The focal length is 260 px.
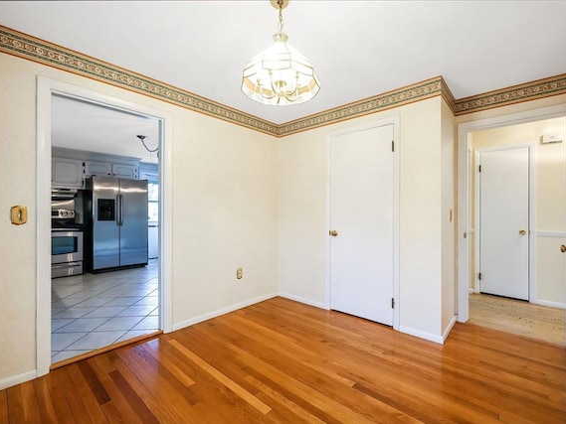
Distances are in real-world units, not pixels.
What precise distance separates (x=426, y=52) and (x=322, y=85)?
0.92m

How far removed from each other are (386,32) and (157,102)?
6.80ft

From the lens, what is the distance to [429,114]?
2362mm

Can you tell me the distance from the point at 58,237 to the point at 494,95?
6.69 m

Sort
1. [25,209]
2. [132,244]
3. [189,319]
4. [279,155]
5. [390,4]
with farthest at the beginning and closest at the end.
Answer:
[132,244] > [279,155] > [189,319] > [25,209] > [390,4]

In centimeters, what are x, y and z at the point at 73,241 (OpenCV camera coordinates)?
(-384, 55, 506)

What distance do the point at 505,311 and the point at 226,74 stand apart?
4.06 meters

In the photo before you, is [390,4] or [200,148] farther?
[200,148]

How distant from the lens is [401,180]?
2.56m

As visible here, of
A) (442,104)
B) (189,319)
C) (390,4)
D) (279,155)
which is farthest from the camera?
(279,155)

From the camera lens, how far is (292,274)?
3591 mm

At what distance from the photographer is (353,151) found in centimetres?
295

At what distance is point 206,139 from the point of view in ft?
9.66

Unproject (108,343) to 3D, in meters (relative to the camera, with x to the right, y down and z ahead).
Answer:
(-1.57, 1.19, 2.48)

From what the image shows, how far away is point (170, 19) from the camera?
1.71 metres

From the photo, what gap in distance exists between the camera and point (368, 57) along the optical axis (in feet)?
6.69

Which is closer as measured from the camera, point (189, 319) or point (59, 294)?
point (189, 319)

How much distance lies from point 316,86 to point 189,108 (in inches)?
67.5

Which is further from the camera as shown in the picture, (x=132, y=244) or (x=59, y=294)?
(x=132, y=244)

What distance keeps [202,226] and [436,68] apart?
2668mm

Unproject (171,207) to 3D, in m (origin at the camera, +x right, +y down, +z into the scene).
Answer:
(-1.08, -0.05, 2.64)

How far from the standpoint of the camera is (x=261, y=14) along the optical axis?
162 cm

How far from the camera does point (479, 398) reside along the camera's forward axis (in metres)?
1.63
